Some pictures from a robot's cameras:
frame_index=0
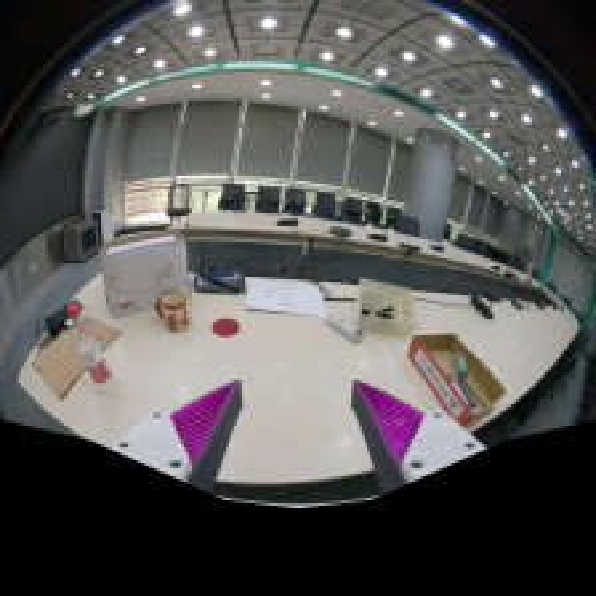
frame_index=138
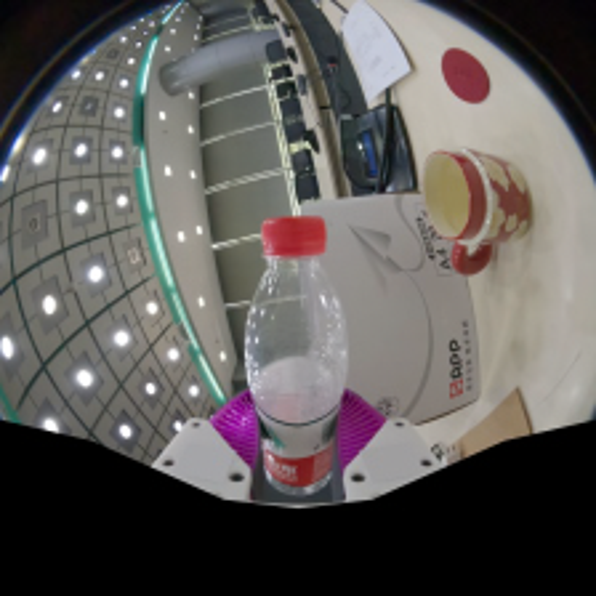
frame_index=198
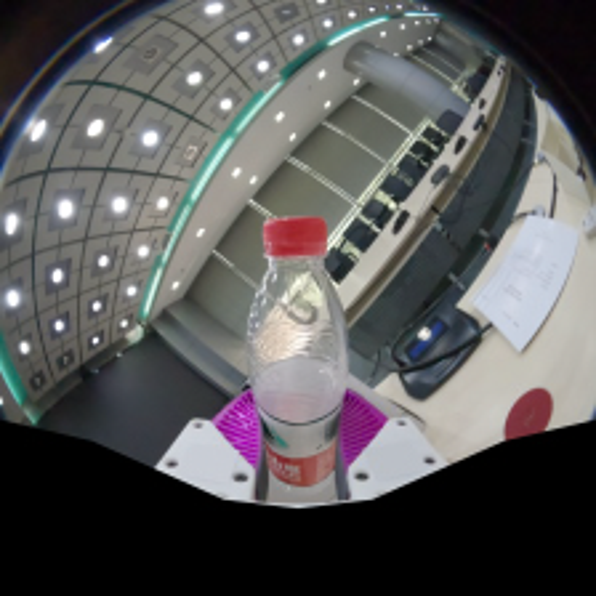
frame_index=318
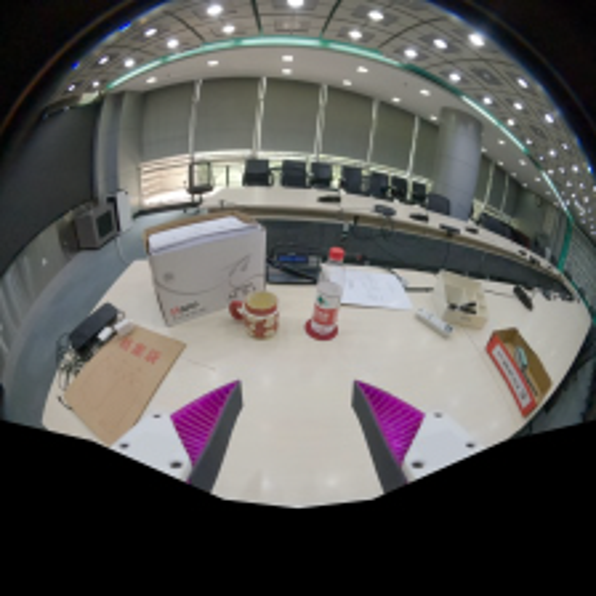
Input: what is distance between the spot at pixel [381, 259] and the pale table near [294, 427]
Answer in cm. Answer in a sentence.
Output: The 3D distance between the spot at pixel [381, 259] and the pale table near [294, 427] comes to 228.0cm.
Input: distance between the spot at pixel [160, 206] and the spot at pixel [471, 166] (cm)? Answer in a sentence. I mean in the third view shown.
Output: Taking depth into account, the spot at pixel [160, 206] and the spot at pixel [471, 166] are 327.3cm apart.
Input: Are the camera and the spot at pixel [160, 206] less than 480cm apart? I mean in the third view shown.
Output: Yes
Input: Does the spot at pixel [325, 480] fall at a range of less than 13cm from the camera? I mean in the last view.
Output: No
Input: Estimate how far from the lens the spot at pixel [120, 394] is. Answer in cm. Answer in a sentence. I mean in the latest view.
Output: The distance between the lens and the spot at pixel [120, 394] is 35.5cm.
